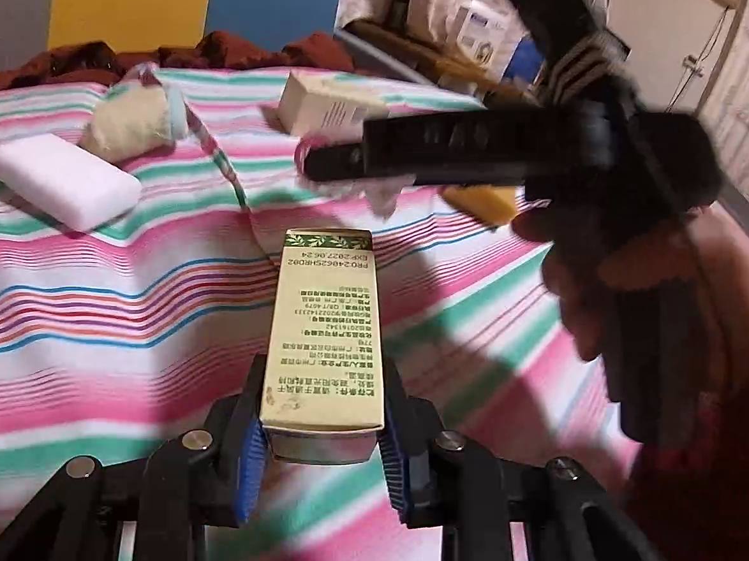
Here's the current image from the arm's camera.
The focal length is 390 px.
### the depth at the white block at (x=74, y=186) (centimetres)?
18.0 centimetres

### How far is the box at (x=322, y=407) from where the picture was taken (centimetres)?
9.4 centimetres

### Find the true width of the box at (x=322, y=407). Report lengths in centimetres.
3.1 centimetres

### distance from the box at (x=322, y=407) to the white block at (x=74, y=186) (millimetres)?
178 millimetres

